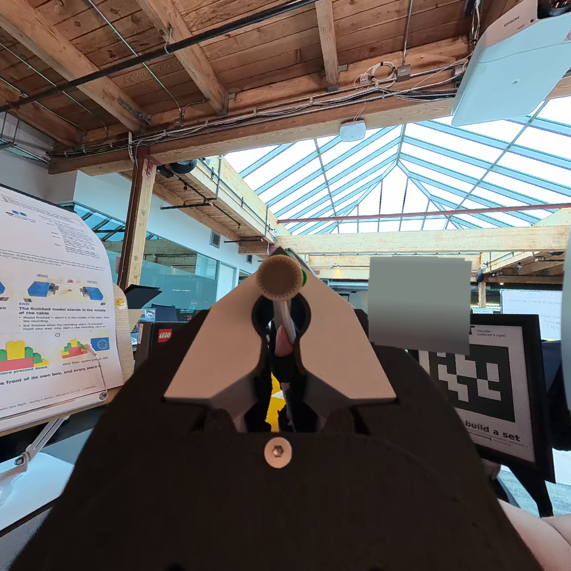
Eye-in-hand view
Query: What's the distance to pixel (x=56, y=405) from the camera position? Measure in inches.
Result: Around 13.7 inches.
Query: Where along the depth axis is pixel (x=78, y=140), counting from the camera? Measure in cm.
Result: I'd estimate 354.2 centimeters.
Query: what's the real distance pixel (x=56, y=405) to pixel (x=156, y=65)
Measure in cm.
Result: Looks like 342.6 centimeters.
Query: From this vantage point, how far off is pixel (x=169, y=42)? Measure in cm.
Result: Somewhere near 197.3 centimeters.
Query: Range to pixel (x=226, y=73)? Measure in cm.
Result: The camera is 252.0 centimeters from pixel (x=226, y=73).
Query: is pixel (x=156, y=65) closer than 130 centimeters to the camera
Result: no
